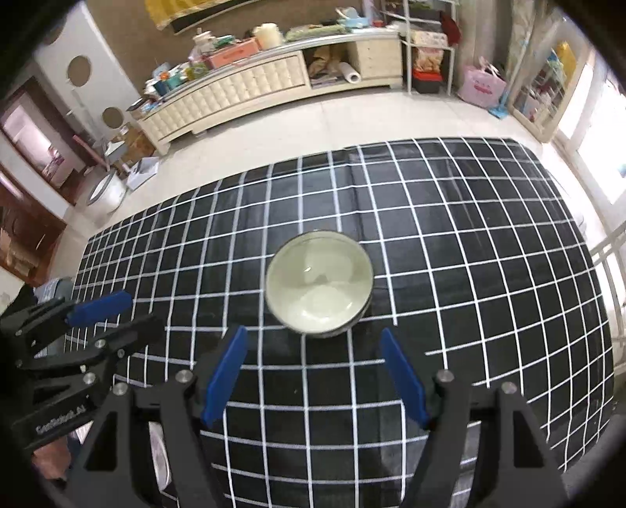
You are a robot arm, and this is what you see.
Q: does the spot at pixel x=431, y=160 exceed 10 cm in distance from the camera
A: yes
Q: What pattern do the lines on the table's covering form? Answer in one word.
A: Grid
Q: Are the camera and the tablecloth at x=470, y=254 separated by more than 40 cm?
A: no
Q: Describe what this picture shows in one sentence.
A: A pale bowl sits on a table covered with a black and white checked cloth, with black and blue robot grippers in front and a cluttered room behind.
Q: Along the viewing direction, how far away is the spot at pixel x=162, y=293 in centimetres? Number only.
A: 32.2
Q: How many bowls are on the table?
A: There is one bowl on the table.
